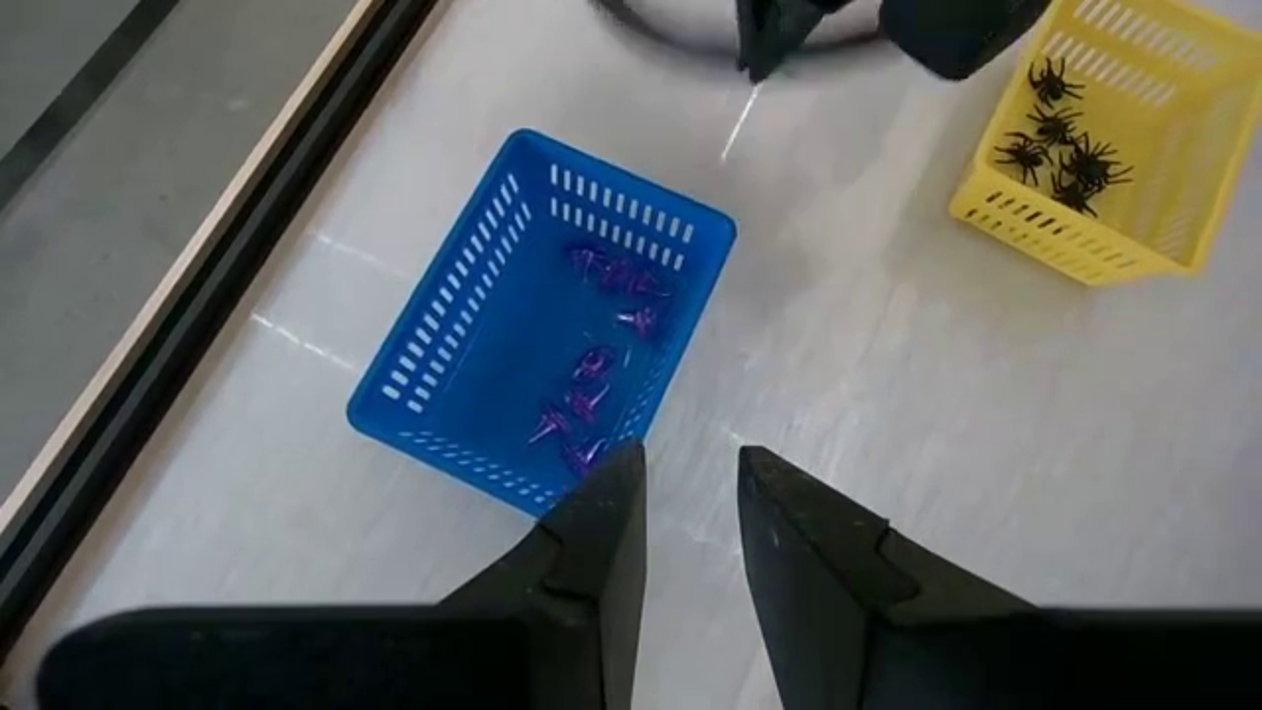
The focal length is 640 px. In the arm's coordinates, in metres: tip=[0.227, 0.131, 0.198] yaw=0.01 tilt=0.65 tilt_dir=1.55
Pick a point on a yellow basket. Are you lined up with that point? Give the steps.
Yellow basket: pixel (1164, 60)
Where the gripper would land if lowered straight down: (652, 530)
Offset right in the picture ≈ 0.285 m
Offset up in the picture ≈ 0.248 m
Picture right, in the arm's axes = (cos(yaw), sin(yaw)) = (cos(0.01), sin(0.01)) = (1.000, 0.010)
Picture up, in the arm's axes = (-sin(yaw), cos(yaw)) = (-0.010, 1.000)
Move = offset right × picture right + offset up × picture up = 0.285 × (1.000, 0.010) + 0.248 × (-0.010, 1.000) = (0.283, 0.251) m
Goal = tip + move = (0.227, 0.131) + (0.283, 0.251) = (0.510, 0.382) m
Distance to move = √(0.283² + 0.251²) = 0.378 m
Lined up (within 0.02 m)? 0.378 ≥ 0.02, so no
